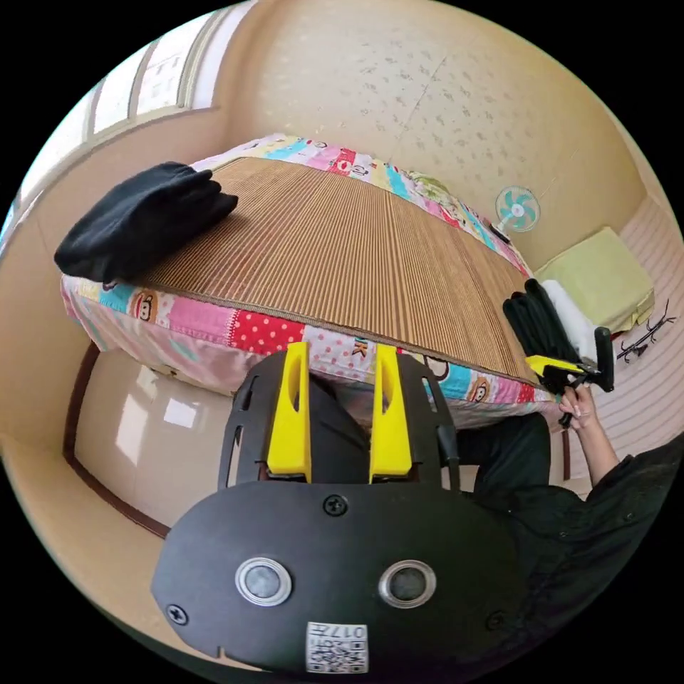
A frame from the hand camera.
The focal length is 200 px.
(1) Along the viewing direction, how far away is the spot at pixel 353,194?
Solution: ~66.2 centimetres
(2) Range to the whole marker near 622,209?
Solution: no whole marker in view
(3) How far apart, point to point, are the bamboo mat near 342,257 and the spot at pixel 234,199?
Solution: ~32.9 centimetres
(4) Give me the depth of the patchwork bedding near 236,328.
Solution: ~30.0 centimetres
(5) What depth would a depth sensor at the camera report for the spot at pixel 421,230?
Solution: ~68.5 centimetres
